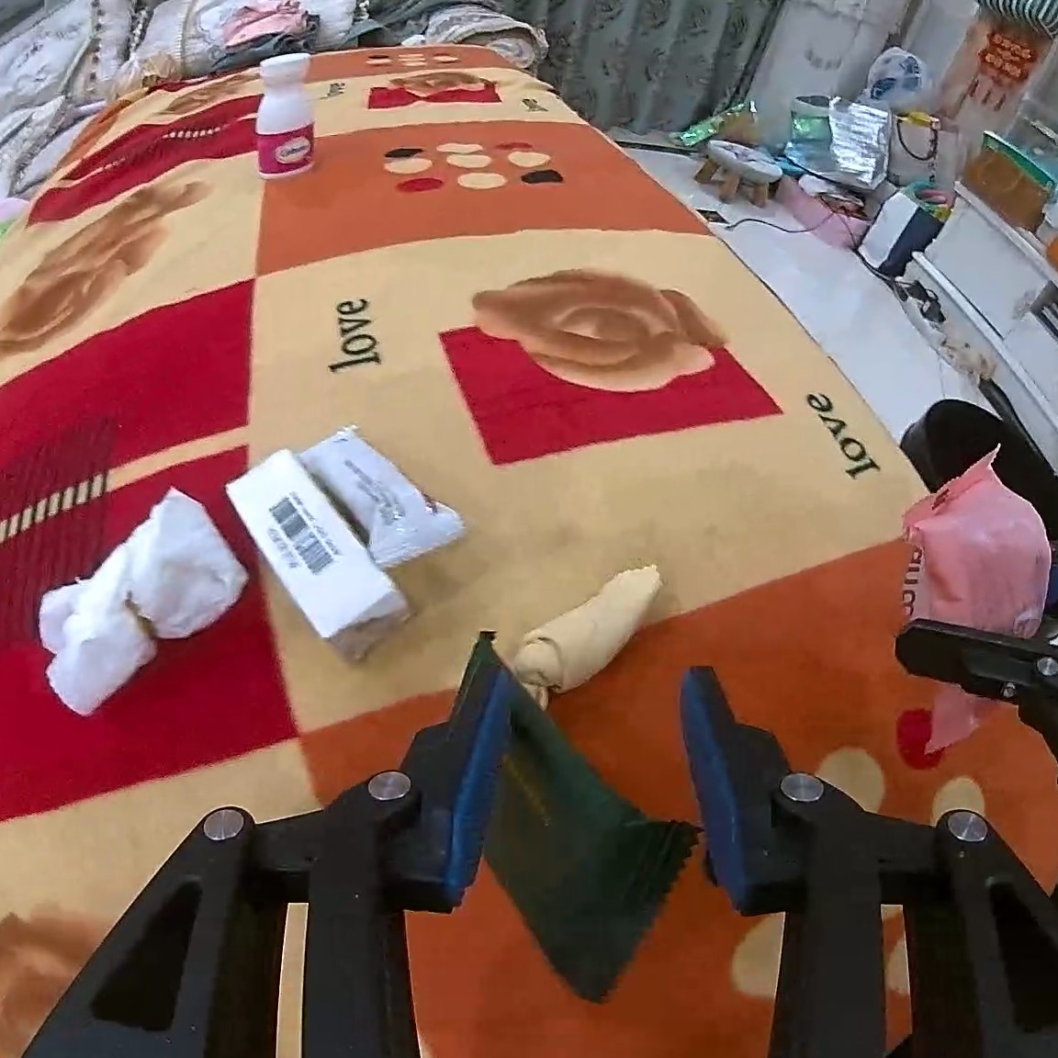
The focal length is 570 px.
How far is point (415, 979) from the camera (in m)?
0.13
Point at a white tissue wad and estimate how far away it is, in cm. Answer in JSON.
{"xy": [143, 590], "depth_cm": 13.4}
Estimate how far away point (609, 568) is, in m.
0.21
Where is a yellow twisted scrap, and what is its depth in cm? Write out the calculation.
Pixel: (593, 632)
Edges: (576, 607), (611, 661)
Apparent span = sqrt((611 - 576)^2 + (661 - 607)^2) = 64 px
Actual span ≈ 2.1 cm
Depth = focal length * actual span / apparent span = 570 * 2.1 / 64 = 18.7 cm
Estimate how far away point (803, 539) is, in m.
0.24
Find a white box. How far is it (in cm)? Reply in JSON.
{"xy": [318, 554], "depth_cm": 16.0}
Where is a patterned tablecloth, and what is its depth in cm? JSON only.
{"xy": [602, 388], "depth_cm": 26.3}
